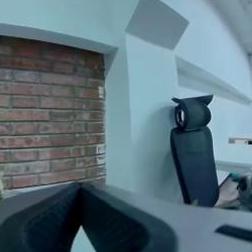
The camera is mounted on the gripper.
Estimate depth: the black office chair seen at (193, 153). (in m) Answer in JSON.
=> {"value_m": 0.746}
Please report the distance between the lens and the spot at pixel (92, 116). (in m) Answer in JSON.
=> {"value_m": 0.764}
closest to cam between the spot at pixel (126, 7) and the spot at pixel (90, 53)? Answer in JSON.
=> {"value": "spot at pixel (126, 7)"}
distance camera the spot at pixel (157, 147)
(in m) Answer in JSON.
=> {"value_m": 0.797}
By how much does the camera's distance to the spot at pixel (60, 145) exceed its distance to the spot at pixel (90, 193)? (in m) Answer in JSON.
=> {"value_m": 0.559}
